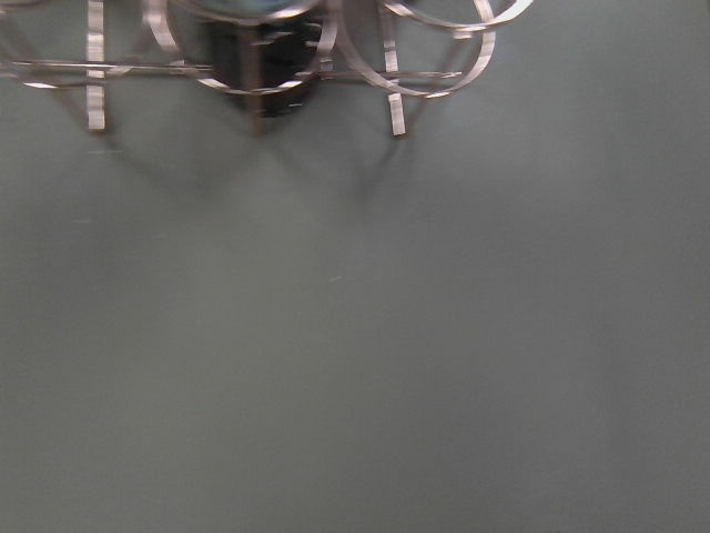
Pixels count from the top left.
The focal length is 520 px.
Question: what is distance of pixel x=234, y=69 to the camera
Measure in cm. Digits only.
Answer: 30.0

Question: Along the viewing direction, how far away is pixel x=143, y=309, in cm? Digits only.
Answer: 29.1

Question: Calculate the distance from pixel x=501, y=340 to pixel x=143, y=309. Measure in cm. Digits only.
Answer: 21.5

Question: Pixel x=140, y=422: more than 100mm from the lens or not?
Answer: yes

